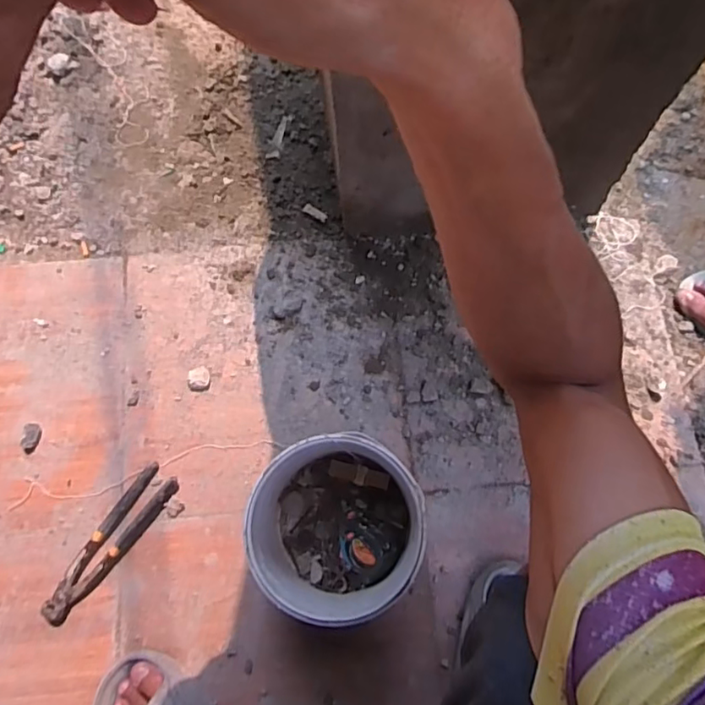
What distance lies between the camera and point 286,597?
1.891 ft

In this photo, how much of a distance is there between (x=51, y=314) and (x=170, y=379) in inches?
8.37

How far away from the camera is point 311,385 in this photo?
0.81 metres

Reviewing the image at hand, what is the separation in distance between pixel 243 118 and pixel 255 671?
808 millimetres

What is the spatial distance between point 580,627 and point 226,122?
2.887 feet

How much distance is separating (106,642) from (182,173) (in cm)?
67.2

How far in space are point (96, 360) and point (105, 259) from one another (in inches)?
6.43

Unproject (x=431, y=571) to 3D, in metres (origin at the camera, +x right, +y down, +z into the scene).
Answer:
(0.103, 0.285, 0.739)

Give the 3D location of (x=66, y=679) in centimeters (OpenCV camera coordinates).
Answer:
(-35.8, 40.9, 71.1)

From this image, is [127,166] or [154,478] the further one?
[127,166]

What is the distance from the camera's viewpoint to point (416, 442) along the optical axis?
0.79 m

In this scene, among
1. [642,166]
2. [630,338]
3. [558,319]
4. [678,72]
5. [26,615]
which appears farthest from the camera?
[642,166]

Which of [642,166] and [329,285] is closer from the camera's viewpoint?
[329,285]

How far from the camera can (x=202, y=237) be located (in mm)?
883

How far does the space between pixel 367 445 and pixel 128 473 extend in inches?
14.75

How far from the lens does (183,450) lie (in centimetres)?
79.3

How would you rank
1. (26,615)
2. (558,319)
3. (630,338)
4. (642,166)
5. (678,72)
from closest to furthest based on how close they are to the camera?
(558,319)
(678,72)
(26,615)
(630,338)
(642,166)

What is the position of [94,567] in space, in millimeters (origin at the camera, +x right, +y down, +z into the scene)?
(-334, 279, 736)

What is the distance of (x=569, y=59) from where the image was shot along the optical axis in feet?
1.84

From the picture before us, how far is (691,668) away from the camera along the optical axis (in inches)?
8.81

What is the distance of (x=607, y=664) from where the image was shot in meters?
0.23

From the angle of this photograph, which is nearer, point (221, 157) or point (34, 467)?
point (34, 467)

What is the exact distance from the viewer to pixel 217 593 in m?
0.74
